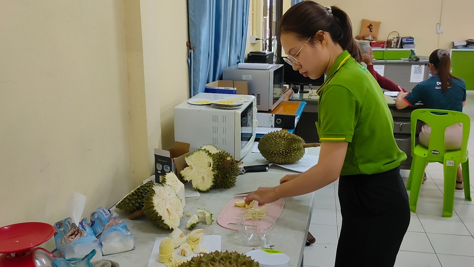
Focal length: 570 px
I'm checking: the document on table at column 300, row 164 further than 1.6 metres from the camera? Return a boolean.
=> true
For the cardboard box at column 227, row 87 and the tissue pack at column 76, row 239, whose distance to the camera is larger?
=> The cardboard box is further.
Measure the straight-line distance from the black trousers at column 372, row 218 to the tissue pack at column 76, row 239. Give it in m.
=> It comes to 1.16 metres.
